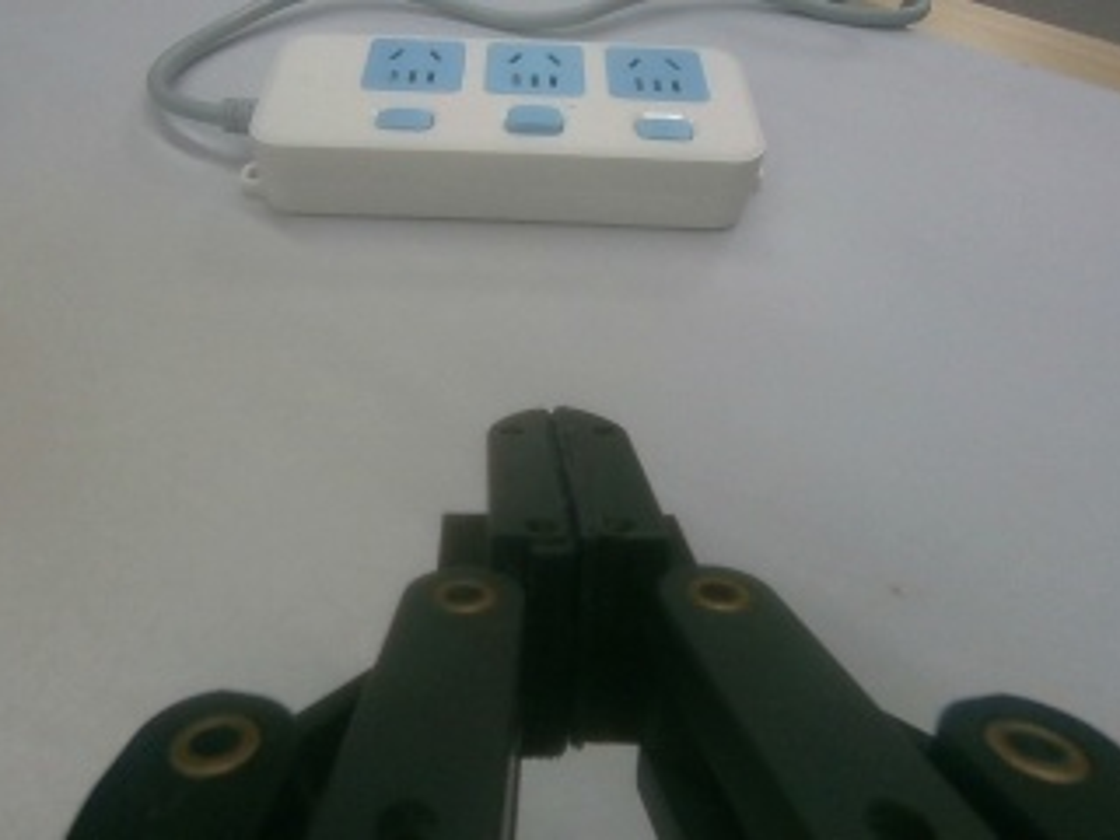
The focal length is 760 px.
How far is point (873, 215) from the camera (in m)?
0.268
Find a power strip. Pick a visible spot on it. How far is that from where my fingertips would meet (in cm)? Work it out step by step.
Where the fingertips would meet: at (541, 464), depth ~ 11.2 cm
Power strip: at (407, 127), depth ~ 24.3 cm
Forward = object depth - fingertip depth = 24.3 - 11.2 = 13.1 cm
Right of the fingertips ~ -3.3 cm
Down from the fingertips ~ -10.0 cm
Distance = sqrt(forward**2 + right**2 + down**2) = sqrt(13.1**2 + (-3.3)**2 + (-10.0)**2) = 16.8 cm
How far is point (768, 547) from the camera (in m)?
0.189
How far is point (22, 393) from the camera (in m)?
0.215
